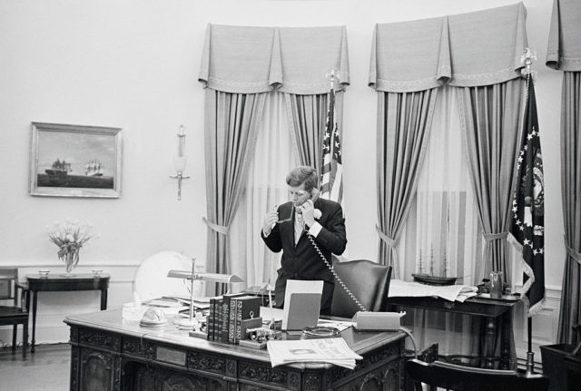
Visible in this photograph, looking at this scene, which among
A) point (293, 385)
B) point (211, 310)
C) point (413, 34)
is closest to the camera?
point (293, 385)

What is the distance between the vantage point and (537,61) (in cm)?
491

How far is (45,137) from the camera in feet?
18.7

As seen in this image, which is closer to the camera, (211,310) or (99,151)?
(211,310)

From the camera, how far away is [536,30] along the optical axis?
4930mm

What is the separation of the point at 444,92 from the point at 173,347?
12.7 feet

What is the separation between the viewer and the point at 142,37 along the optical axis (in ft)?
19.8

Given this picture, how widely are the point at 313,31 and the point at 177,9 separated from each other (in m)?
1.59

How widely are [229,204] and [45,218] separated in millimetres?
1939

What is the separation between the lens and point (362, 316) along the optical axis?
281 cm

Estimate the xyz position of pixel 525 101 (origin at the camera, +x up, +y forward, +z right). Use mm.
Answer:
(815, 4648, 2027)

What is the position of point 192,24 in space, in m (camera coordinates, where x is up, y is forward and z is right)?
(1.95, 6.12, -1.11)

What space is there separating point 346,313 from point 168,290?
2403 millimetres

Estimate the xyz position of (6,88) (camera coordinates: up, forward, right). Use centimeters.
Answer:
(112, 564, -297)

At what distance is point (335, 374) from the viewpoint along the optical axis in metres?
2.27

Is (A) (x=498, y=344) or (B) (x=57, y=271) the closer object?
(A) (x=498, y=344)

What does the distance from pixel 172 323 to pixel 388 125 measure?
11.0 ft

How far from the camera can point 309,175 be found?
11.1 feet

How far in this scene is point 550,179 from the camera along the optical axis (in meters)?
4.84

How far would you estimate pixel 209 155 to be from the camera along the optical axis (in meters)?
6.02

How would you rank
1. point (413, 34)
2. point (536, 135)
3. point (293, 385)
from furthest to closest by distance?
point (413, 34) > point (536, 135) > point (293, 385)

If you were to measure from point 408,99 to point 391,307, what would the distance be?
209 cm

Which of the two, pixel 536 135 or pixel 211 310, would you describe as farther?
pixel 536 135
